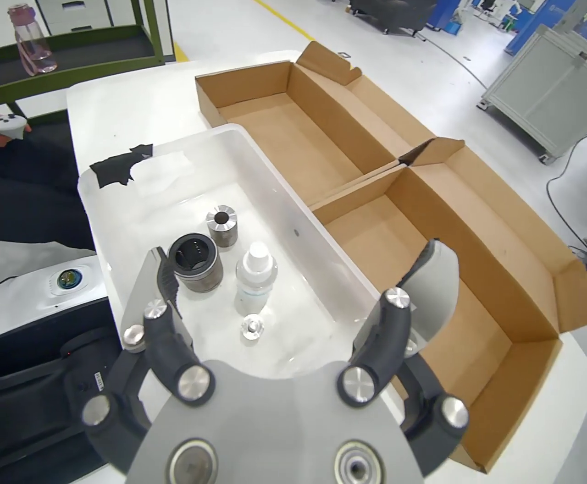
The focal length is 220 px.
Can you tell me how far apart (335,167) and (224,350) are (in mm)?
345

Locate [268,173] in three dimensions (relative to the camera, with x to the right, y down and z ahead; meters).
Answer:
(-0.021, -0.073, 0.267)

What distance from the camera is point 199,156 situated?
28.6cm

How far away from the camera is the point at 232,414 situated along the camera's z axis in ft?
0.17

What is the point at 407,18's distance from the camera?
247.2 centimetres

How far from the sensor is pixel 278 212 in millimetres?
293

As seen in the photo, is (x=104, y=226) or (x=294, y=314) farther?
(x=294, y=314)

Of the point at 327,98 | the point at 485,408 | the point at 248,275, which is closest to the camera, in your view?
the point at 248,275

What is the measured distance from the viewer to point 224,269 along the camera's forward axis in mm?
296

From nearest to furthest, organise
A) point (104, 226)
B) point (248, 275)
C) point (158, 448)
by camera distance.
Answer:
point (158, 448)
point (248, 275)
point (104, 226)

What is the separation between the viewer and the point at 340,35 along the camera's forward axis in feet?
7.62

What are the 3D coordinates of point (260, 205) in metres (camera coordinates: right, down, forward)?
(-0.040, -0.043, 0.335)

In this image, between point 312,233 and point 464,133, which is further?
point 464,133

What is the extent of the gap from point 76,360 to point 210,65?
0.77 meters

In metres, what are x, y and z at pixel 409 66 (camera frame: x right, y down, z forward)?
(1.321, -1.786, 2.202)

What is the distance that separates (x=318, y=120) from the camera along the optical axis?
453 mm

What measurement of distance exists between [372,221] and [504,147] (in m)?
2.38

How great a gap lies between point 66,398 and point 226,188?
1.884 ft

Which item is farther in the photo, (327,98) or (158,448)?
(327,98)

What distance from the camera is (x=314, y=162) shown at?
16.06 inches

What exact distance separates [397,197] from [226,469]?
0.41 m

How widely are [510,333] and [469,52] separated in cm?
455.9

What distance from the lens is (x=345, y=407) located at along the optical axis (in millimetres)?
53
